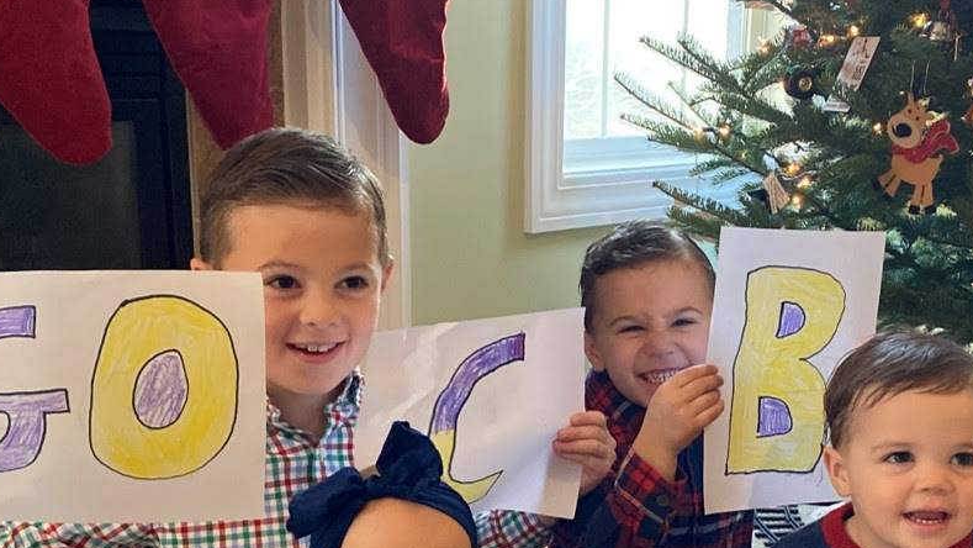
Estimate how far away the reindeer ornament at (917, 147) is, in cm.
177.5
